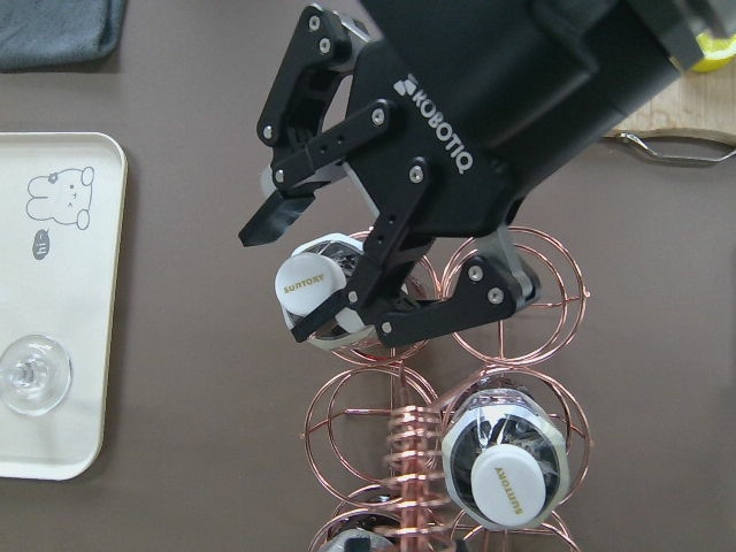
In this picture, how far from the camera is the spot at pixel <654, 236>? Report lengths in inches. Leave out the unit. 17.8
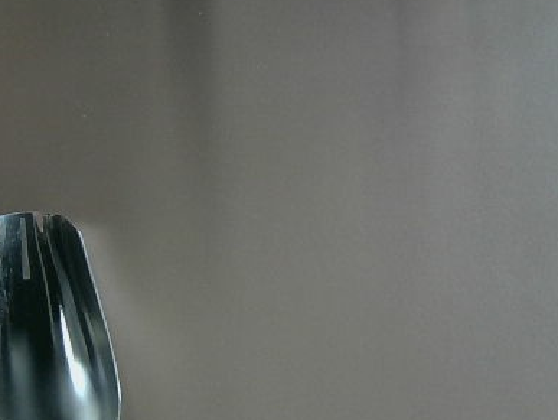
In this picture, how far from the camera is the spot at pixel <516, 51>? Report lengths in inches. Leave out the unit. 15.2
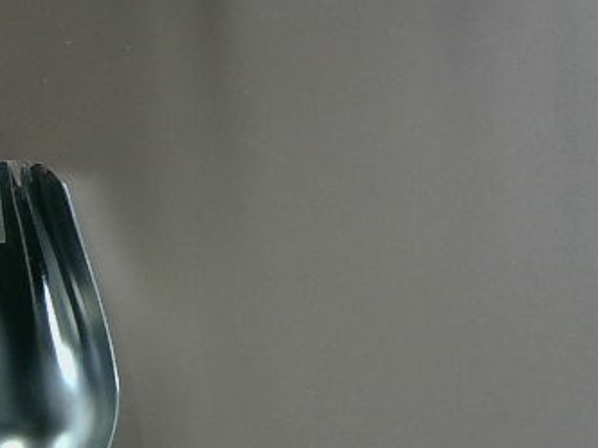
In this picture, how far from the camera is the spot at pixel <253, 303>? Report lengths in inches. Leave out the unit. 15.0
